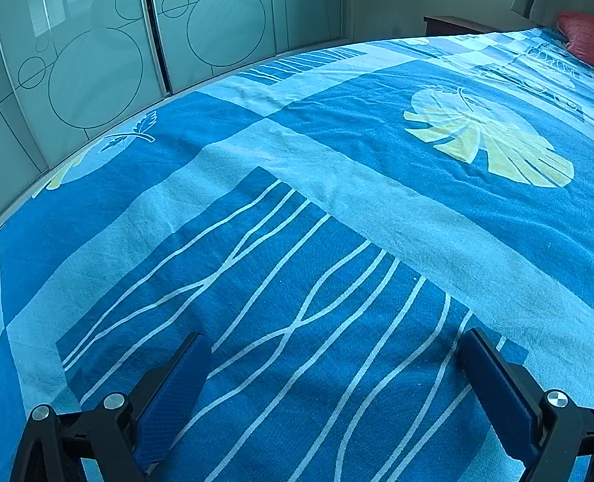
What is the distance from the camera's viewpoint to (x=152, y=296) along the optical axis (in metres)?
0.122

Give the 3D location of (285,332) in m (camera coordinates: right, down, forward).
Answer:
(-0.005, 0.033, 0.108)

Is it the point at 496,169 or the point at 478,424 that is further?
the point at 496,169

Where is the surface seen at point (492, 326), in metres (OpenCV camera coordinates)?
(0.074, 0.033, 0.098)

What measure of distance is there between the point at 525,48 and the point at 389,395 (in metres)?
0.872

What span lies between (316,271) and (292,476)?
0.078 m

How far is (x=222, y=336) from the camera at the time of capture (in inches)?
4.29

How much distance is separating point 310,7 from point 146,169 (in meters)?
2.079

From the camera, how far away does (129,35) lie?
3.529 ft

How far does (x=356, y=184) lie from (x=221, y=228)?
0.071 meters

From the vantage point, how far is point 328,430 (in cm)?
8.5

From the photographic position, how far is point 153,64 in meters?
1.260

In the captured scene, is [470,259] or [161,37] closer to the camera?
[470,259]

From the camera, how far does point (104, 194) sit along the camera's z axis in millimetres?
168

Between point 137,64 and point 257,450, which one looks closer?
point 257,450

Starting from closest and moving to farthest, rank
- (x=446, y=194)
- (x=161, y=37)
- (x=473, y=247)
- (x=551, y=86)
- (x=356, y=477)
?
(x=356, y=477)
(x=473, y=247)
(x=446, y=194)
(x=551, y=86)
(x=161, y=37)

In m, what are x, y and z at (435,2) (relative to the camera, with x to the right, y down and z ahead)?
(0.780, -1.480, 1.321)

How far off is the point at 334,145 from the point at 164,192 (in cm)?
10.3

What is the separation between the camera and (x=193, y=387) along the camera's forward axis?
0.300 ft

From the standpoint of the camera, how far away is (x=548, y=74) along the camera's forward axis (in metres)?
0.364

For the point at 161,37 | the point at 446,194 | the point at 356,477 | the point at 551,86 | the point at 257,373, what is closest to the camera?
the point at 356,477

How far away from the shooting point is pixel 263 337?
0.107m

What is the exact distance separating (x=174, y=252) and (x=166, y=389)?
0.072m
